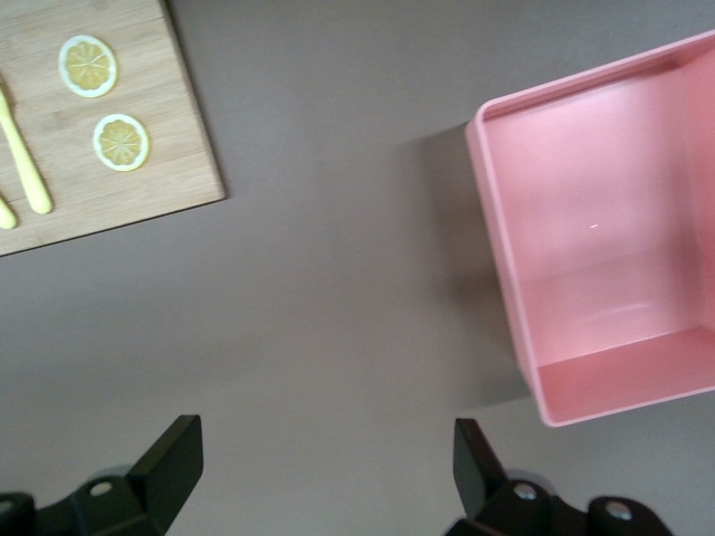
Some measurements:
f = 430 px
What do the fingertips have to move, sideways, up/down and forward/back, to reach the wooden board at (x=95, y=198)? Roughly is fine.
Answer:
Left 0.28 meters, then up 0.10 meters, then forward 0.33 meters
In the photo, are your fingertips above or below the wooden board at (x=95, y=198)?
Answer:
Below
